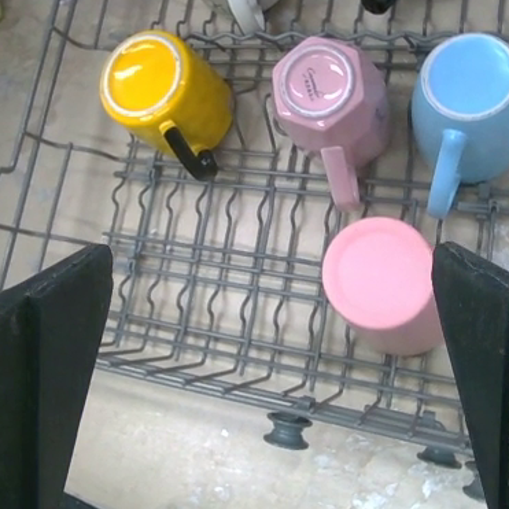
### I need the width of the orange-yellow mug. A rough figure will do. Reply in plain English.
About 8 cm, judging by the image.

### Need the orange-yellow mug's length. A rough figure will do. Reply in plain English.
About 11 cm.

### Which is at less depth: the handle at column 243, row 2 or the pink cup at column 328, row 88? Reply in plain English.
The pink cup is closest.

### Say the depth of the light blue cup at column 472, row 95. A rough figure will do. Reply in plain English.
Looks like 32 cm.

